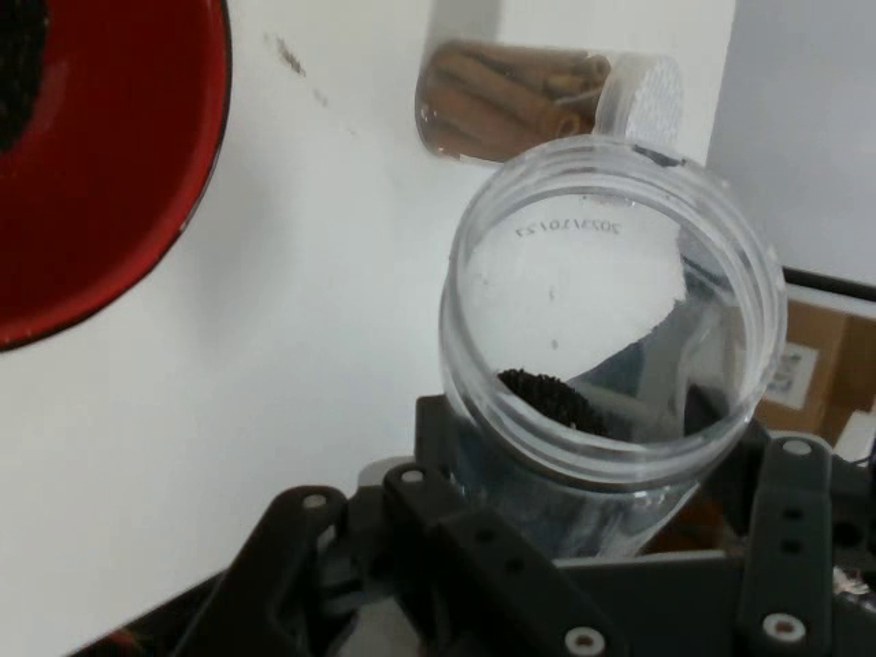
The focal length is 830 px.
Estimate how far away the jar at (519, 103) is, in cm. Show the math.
Physical size ≈ 13.2 cm
Endpoints: (416, 96), (681, 116)
Size in pixels = sqrt((681 - 416)^2 + (116 - 96)^2) = 266 px
Distance from the camera = focal length * physical size / size in pixels = 830 * 13.2 / 266 = 41.2 cm
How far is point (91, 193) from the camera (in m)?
0.255
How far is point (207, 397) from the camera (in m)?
0.363
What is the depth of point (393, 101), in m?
0.414
